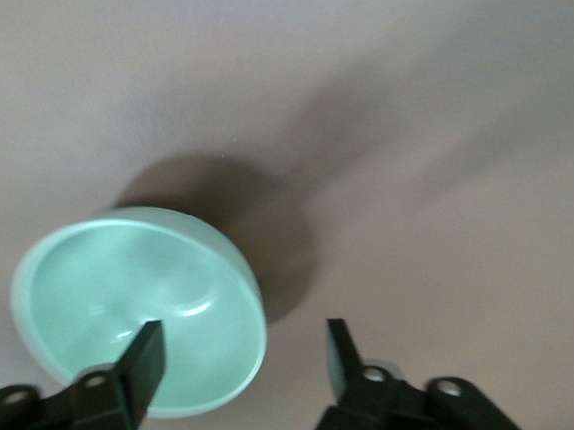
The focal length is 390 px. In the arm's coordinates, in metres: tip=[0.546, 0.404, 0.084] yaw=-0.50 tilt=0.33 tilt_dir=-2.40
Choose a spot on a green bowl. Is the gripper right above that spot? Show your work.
Green bowl: at (141, 311)
Where the gripper would land: (268, 230)
Error right in the picture ≈ -0.085 m
Error up in the picture ≈ -0.059 m
Picture right, in the arm's axes = (cos(yaw), sin(yaw)) = (cos(-0.50), sin(-0.50)) = (0.878, -0.479)
Picture up, in the arm's axes = (-sin(yaw), cos(yaw)) = (0.479, 0.878)
Move = error right · picture right + error up · picture up = -0.085 · (0.878, -0.479) + (-0.059) · (0.479, 0.878) = (-0.103, -0.011) m
Goal = tip + move = (0.546, 0.404) + (-0.103, -0.011) = (0.443, 0.393) m
Length of the move = √((-0.103)² + (-0.011)²) = 0.104 m
Lined up (within 0.02 m)? 0.104 ≥ 0.02, so no
